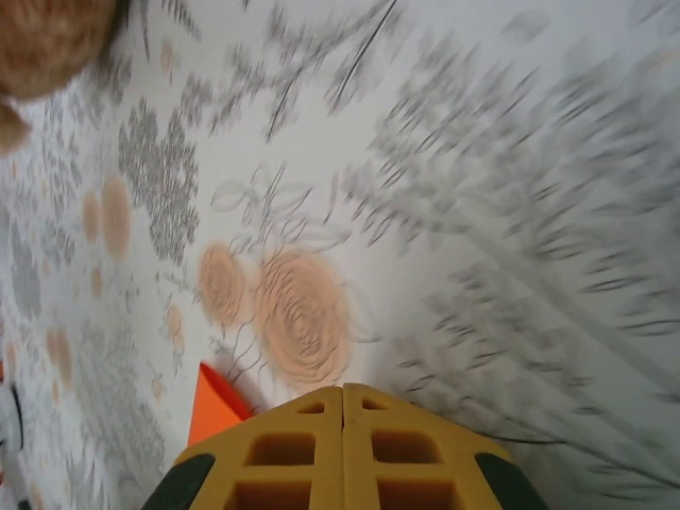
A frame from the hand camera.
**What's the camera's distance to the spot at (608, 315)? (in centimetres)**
~6.3 cm.

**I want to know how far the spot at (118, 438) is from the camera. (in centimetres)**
~23.7 cm.

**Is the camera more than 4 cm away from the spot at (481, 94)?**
Yes.

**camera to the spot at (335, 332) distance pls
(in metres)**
~0.105 m.

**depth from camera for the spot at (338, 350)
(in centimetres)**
~10.5 cm.

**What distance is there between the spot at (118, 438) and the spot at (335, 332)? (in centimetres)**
~20.1 cm.

